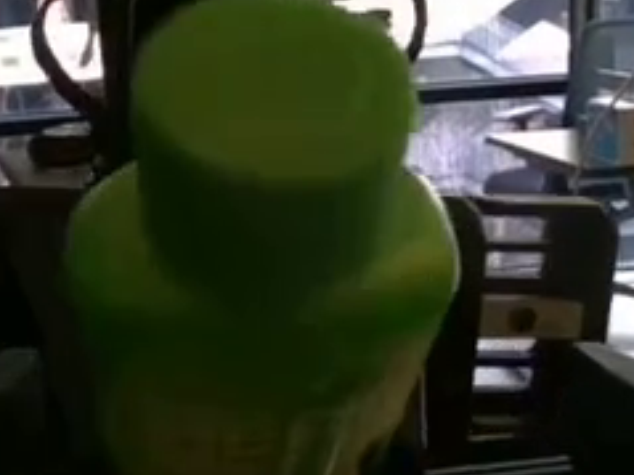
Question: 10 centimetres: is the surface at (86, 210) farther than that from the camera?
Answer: no

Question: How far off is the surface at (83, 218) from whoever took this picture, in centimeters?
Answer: 8.4 centimetres

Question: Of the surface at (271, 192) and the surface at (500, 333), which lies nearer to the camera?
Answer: the surface at (271, 192)

